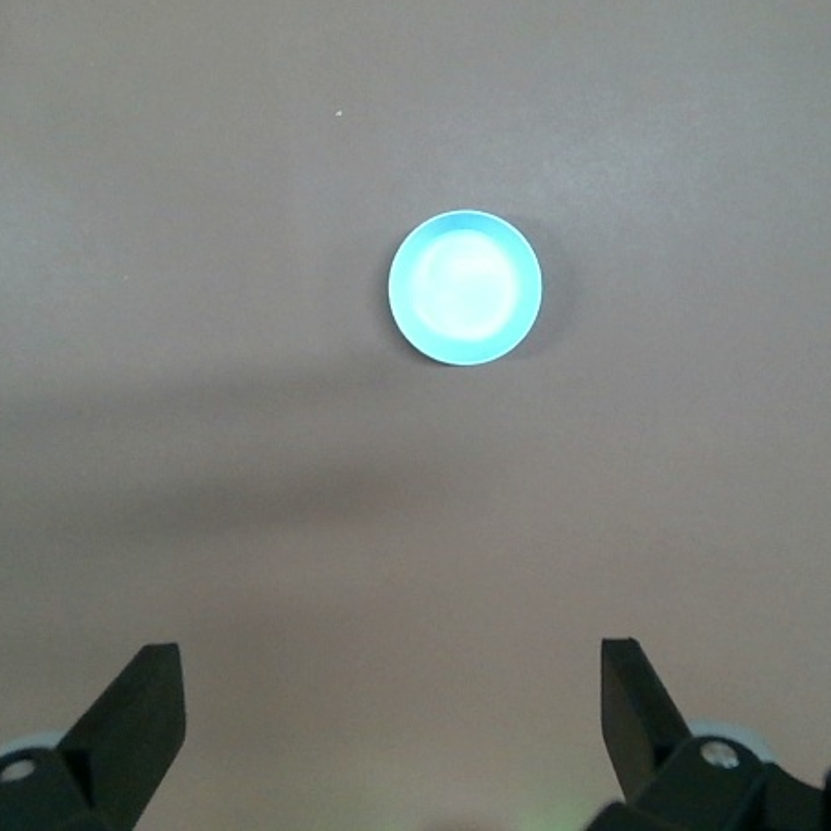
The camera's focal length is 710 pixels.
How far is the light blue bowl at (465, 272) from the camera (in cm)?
57.2
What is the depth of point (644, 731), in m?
0.115
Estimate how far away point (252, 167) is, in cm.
58.4
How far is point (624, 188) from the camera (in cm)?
58.4
